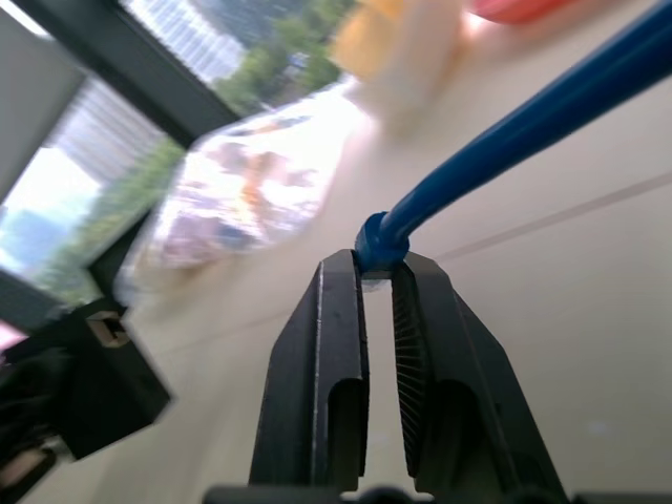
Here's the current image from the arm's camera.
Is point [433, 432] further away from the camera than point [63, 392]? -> No.
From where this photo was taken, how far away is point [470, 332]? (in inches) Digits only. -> 2.8
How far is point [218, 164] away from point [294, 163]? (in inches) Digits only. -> 5.1
